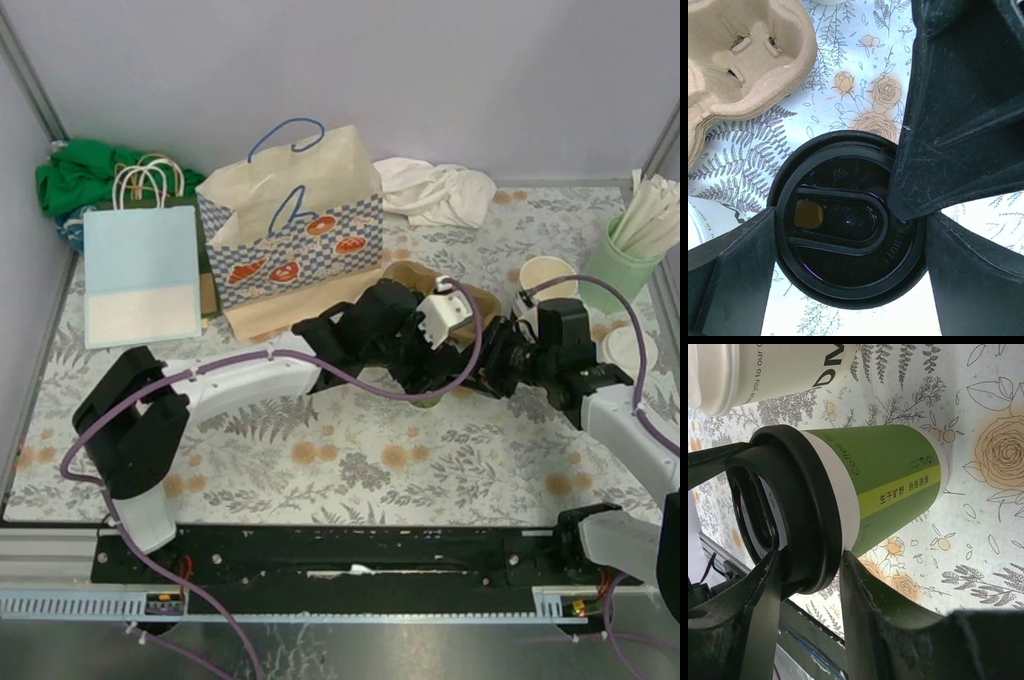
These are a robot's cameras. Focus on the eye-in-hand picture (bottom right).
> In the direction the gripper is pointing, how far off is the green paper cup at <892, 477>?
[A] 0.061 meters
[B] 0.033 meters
B
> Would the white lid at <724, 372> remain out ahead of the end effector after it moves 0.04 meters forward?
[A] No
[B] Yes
B
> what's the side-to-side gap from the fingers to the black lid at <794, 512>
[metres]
0.007 meters left
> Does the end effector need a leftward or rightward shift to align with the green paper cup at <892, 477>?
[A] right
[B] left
A
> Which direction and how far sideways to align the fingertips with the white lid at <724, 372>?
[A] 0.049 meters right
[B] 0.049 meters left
B
